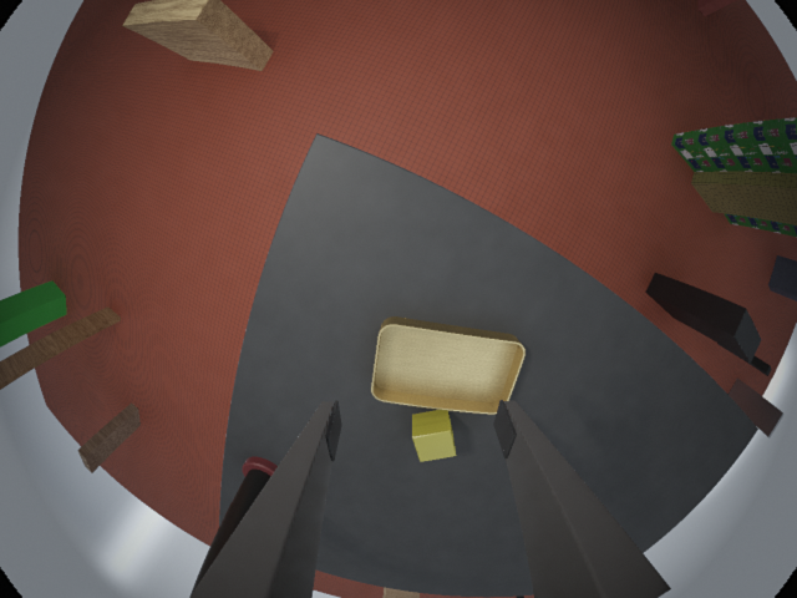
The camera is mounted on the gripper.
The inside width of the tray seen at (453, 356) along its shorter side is 10.7 cm.
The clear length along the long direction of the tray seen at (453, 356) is 18.1 cm.
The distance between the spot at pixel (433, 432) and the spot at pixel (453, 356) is 10.5 cm.
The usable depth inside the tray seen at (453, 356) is 2.5 cm.
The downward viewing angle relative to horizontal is 73 deg.
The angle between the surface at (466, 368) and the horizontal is 0 deg.
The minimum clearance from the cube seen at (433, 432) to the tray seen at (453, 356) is 1.5 cm.
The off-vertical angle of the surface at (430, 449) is 90 deg.
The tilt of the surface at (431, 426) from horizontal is 90 deg.
